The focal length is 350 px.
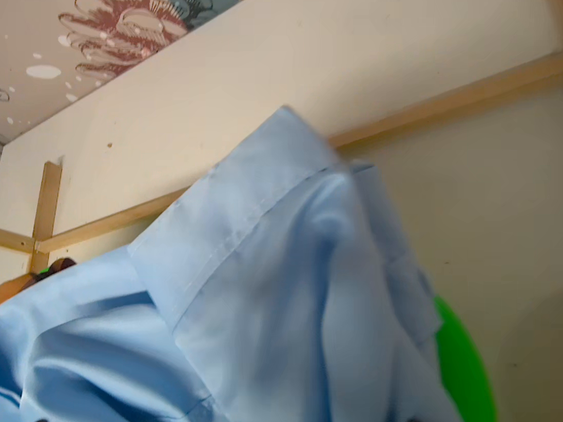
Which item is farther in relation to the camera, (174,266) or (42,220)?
(42,220)

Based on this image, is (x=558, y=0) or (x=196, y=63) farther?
(x=196, y=63)

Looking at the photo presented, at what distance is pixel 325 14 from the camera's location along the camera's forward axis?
36.4cm

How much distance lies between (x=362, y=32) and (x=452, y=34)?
7.3cm

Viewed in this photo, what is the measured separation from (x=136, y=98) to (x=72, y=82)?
0.209m

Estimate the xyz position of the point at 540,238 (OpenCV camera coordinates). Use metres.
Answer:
(0.147, 0.017, 0.229)

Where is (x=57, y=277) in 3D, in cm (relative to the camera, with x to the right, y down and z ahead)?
(-13.0, 3.6, 17.9)

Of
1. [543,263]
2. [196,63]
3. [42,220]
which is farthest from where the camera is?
[42,220]

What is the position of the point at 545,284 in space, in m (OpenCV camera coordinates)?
(0.145, 0.041, 0.220)

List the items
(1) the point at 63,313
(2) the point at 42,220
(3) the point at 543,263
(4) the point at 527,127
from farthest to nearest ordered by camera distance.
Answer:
1. (2) the point at 42,220
2. (4) the point at 527,127
3. (3) the point at 543,263
4. (1) the point at 63,313

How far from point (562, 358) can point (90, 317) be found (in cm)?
25.5

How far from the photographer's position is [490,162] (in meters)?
0.254

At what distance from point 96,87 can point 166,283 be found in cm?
58.8

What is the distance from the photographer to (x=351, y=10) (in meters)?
0.352

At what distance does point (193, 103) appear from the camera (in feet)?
1.360

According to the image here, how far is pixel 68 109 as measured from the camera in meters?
0.572

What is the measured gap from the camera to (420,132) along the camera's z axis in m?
0.281

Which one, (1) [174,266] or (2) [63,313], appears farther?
(2) [63,313]

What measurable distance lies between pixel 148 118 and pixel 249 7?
0.175 meters

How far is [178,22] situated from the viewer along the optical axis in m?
0.499

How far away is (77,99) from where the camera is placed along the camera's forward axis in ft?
2.023

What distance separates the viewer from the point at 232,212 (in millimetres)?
140

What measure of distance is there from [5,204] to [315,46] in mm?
616
